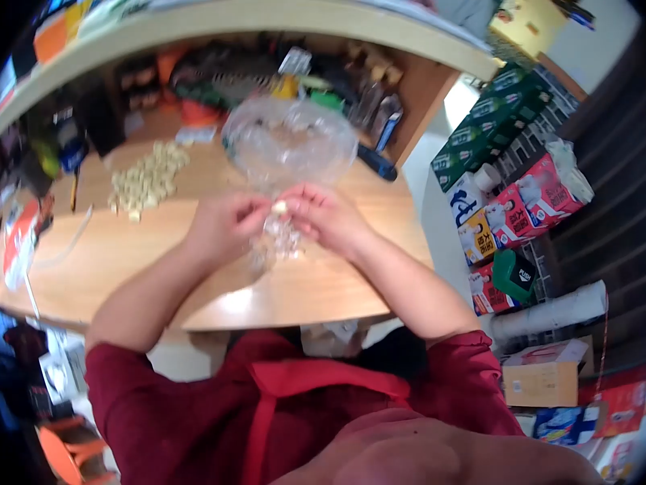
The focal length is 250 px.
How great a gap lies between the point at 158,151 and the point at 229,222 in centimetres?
29.1

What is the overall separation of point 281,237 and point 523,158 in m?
1.483

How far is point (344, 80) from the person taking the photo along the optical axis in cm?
41.3

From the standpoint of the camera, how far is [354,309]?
340mm

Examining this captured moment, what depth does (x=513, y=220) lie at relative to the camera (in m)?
0.979

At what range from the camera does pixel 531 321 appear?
0.891 meters

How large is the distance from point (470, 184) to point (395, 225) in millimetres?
1216

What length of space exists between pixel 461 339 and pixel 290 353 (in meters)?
0.344

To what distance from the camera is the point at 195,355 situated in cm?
84.5

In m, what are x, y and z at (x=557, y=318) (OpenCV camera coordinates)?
(1.148, 0.372, 0.758)

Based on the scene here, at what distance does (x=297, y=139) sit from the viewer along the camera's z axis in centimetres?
44.3

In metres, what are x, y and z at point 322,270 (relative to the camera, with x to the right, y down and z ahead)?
(-0.001, 0.040, 0.354)

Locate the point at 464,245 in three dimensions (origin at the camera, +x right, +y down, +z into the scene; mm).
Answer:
(872, 16, 1350)

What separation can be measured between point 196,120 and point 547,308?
1546 millimetres

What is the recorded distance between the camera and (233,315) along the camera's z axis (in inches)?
11.96

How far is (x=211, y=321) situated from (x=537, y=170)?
1.348 meters

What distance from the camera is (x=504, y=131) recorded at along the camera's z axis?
3.425ft

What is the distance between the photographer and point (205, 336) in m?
0.880
